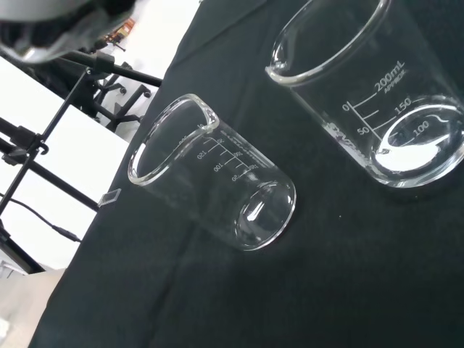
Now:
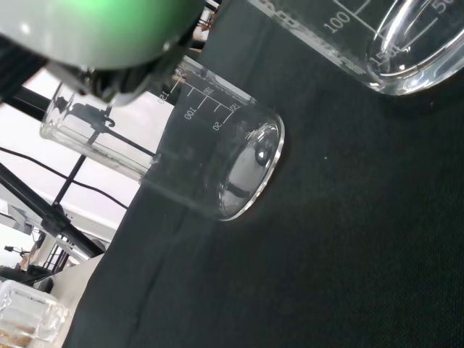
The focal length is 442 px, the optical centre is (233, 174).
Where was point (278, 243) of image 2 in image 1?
[307, 269]
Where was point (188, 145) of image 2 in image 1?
[223, 192]
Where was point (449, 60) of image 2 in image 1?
[428, 176]
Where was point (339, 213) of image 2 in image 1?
[358, 254]
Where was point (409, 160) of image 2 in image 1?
[406, 228]
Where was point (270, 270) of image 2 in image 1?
[304, 286]
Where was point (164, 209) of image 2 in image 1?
[153, 232]
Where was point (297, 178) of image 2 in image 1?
[316, 226]
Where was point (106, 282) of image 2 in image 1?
[80, 294]
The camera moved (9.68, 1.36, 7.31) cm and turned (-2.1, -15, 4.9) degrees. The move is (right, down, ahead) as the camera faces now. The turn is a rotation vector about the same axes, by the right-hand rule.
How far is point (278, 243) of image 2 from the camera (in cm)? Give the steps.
In image 1: (307, 269)
Lens distortion: small
Corrected for the turn = (307, 269) rotated by (2.1, 15, -4.9) degrees = (441, 247)
Parallax in x = 441 - 278 = 163 px
Pixels from centre = 441 - 233 = 208 px
Depth = (focal length * move right - pixels from centre * move ahead) / parallax = (442 * 9.68 - 208 * 7.31) / 163 = (4278.56 - 1520.48) / 163 = 2758.08 / 163 = 16.9 cm
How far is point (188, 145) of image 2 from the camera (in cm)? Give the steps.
In image 1: (223, 192)
Lens distortion: small
Corrected for the turn = (223, 192) rotated by (2.1, 15, -4.9) degrees = (342, 172)
Parallax in x = 342 - 188 = 154 px
Pixels from centre = 342 - 233 = 109 px
Depth = (focal length * move right - pixels from centre * move ahead) / parallax = (442 * 9.68 - 109 * 7.31) / 154 = (4278.56 - 796.79) / 154 = 3481.77 / 154 = 22.6 cm
